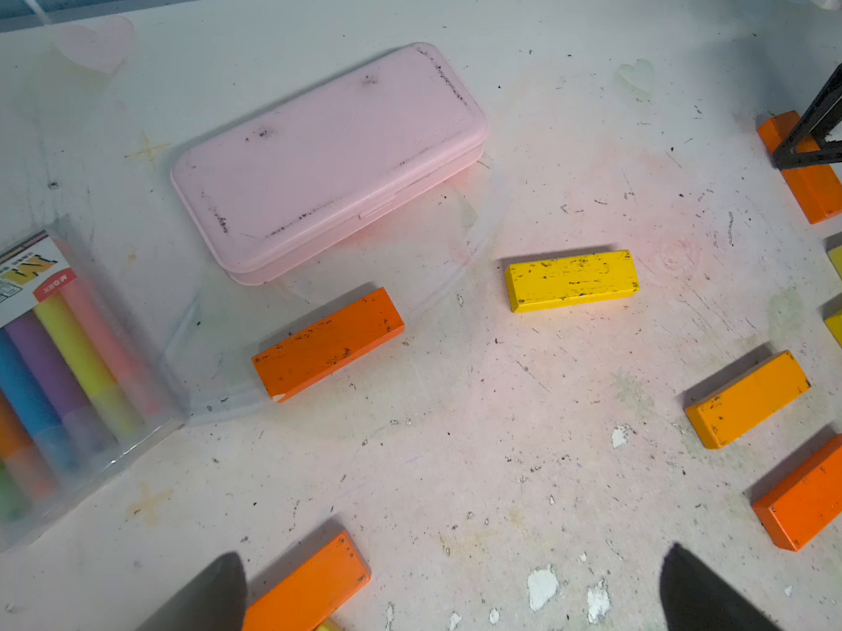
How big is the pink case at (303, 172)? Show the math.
True size ~ 19.5 cm
Edges: (200, 232), (461, 82)
Size in the image = sqrt((461 - 200)**2 + (232 - 82)**2) = 301 px
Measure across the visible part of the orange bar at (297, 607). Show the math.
True size ~ 2.8 cm
Edges: (278, 584), (314, 628)
Size in the image = sqrt((314 - 278)**2 + (628 - 584)**2) = 57 px
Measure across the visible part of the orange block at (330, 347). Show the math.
True size ~ 3.0 cm
Edges: (316, 323), (341, 367)
Size in the image = sqrt((341 - 316)**2 + (367 - 323)**2) = 51 px
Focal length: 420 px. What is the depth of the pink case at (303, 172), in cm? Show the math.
Depth = focal length * true size / size in the image = 420 * 19.5 / 301 = 27.2 cm
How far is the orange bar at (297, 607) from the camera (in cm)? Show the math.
Depth = focal length * true size / size in the image = 420 * 2.8 / 57 = 20.6 cm
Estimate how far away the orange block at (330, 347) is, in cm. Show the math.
Depth = focal length * true size / size in the image = 420 * 3.0 / 51 = 24.7 cm
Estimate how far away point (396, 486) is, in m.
0.253
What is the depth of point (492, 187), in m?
0.313
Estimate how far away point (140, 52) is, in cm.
30.7
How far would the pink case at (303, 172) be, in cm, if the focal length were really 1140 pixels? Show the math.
Depth = focal length * true size / size in the image = 1140 * 19.5 / 301 = 73.9 cm
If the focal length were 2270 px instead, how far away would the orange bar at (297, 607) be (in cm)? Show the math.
Depth = focal length * true size / size in the image = 2270 * 2.8 / 57 = 111.5 cm
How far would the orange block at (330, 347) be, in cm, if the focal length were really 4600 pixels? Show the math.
Depth = focal length * true size / size in the image = 4600 * 3.0 / 51 = 270.6 cm
